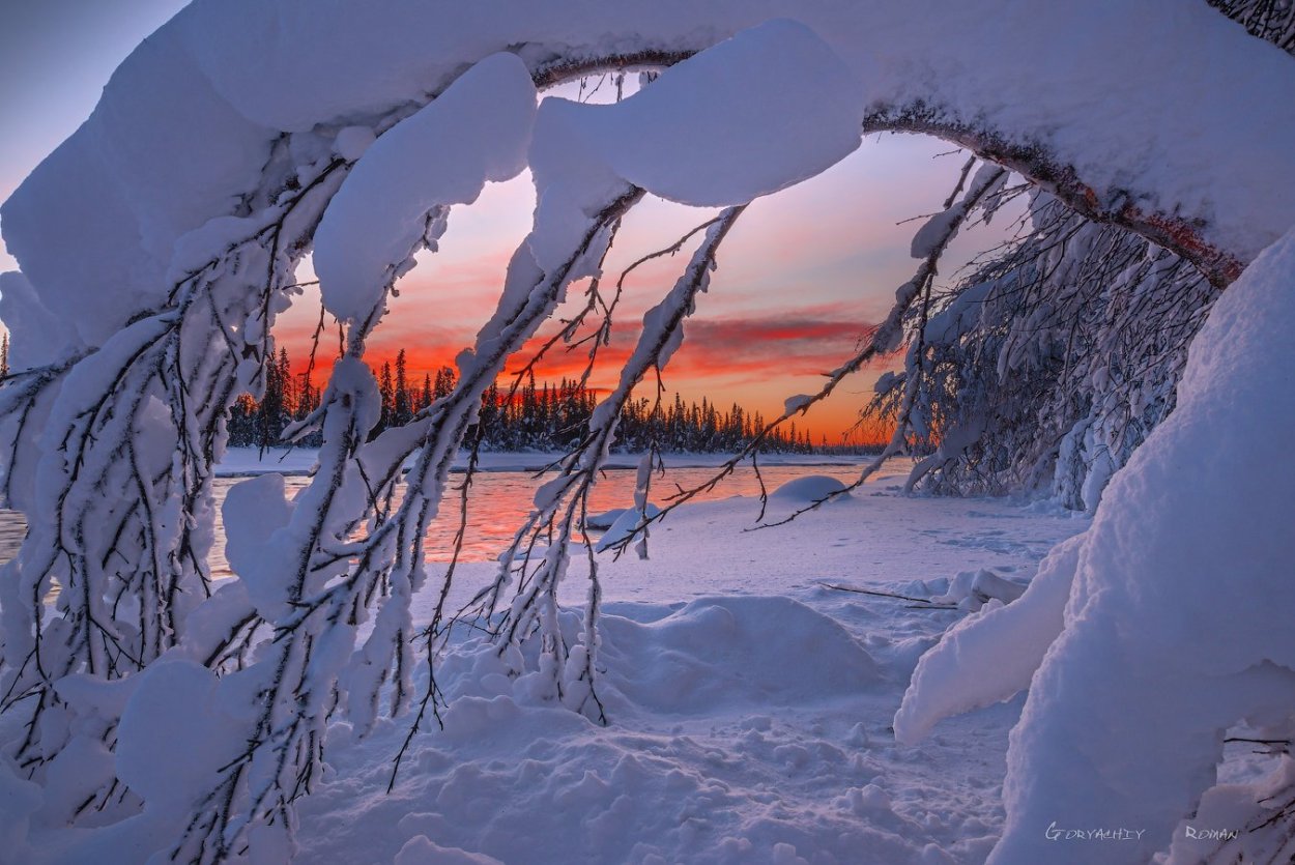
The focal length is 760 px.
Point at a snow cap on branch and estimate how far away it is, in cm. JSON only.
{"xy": [421, 180], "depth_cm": 118.7}
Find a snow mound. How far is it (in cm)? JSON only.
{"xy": [735, 656], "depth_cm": 338.1}
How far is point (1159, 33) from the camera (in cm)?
123.0
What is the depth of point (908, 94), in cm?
131.5
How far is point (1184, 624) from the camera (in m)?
1.027
